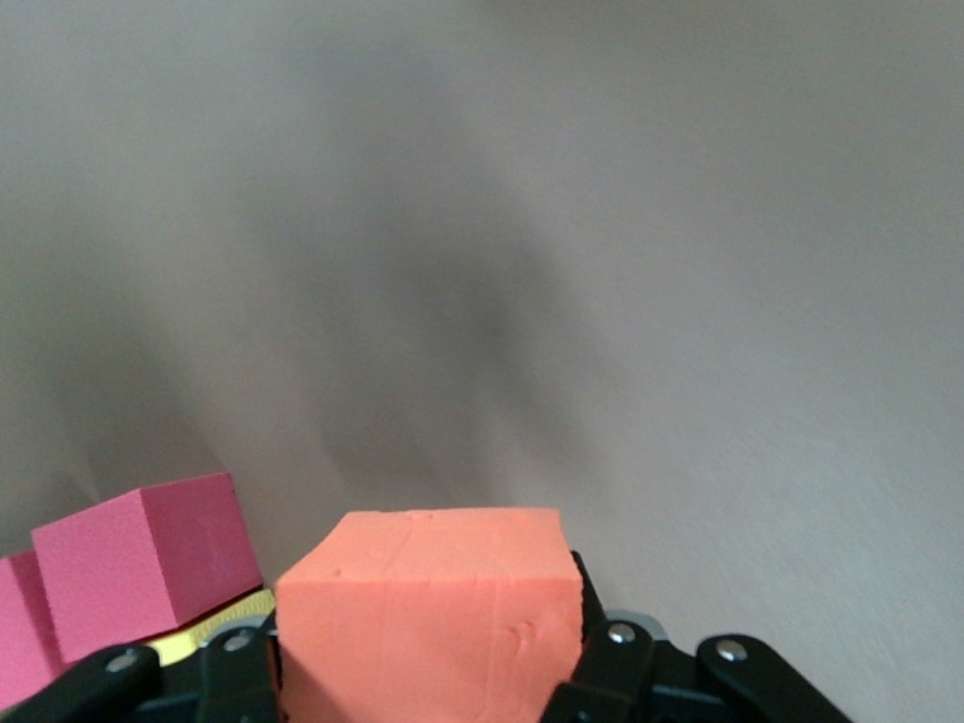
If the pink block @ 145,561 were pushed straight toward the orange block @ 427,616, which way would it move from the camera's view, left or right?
Right.
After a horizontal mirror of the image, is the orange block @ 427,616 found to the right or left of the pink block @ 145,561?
Left.
